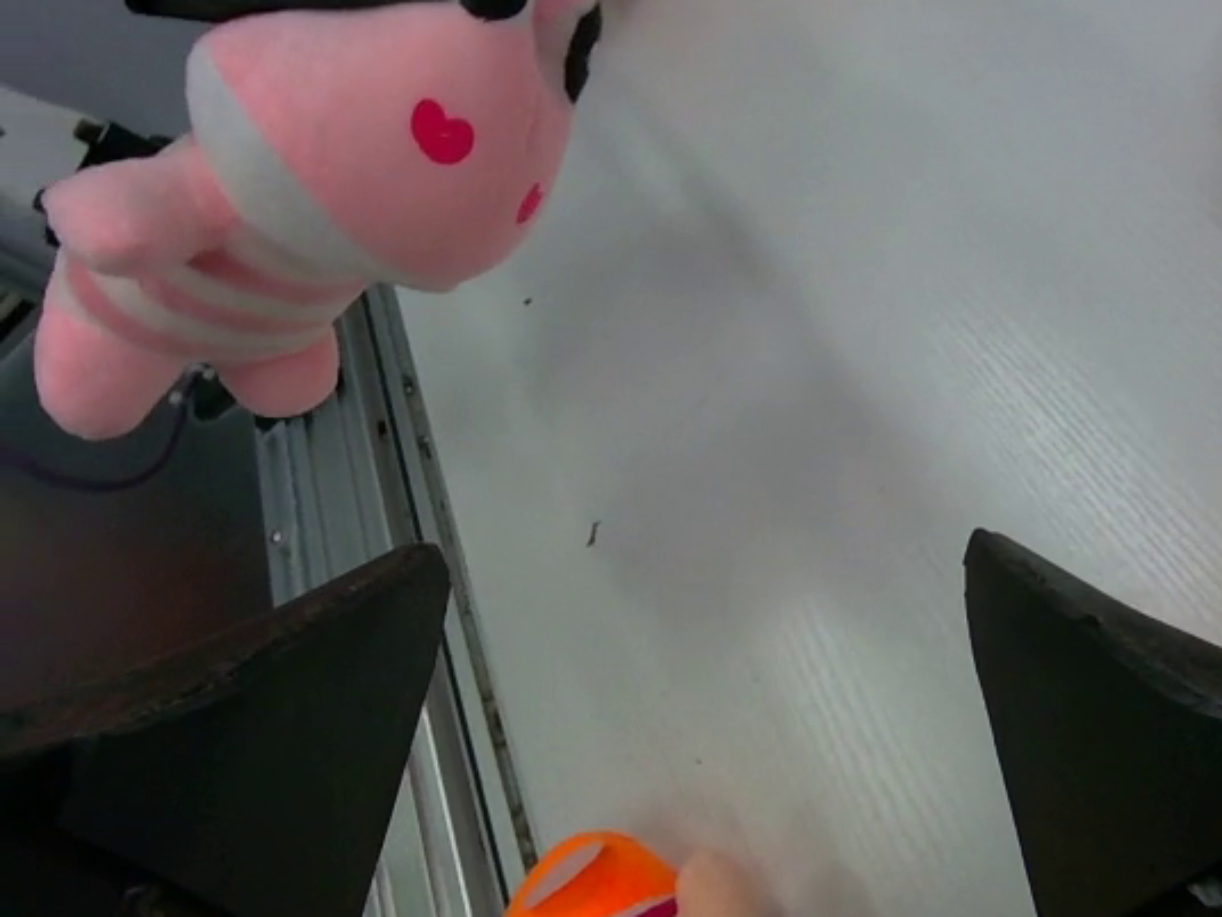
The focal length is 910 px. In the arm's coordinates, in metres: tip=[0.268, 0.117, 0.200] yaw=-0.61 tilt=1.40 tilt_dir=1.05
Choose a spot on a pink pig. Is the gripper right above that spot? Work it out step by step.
Pink pig: pixel (381, 144)
Where the gripper would land: (983, 739)
Gap right in the image ~ -0.082 m
Gap up in the image ~ 0.118 m
Image right, in the arm's axes = (cos(yaw), sin(yaw)) = (cos(-0.61), sin(-0.61)) = (0.820, -0.573)
Image up, in the arm's axes = (-sin(yaw), cos(yaw)) = (0.573, 0.820)
Move = gap right * image right + gap up * image up = -0.082 * (0.820, -0.573) + 0.118 * (0.573, 0.820) = (0.000, 0.144) m
New position = tip + move = (0.268, 0.117) + (0.000, 0.144) = (0.268, 0.261) m
Distance to move = sqrt(0.000**2 + 0.144**2) = 0.144 m
Lined up (within 0.02 m)? 0.144 >= 0.02, so no
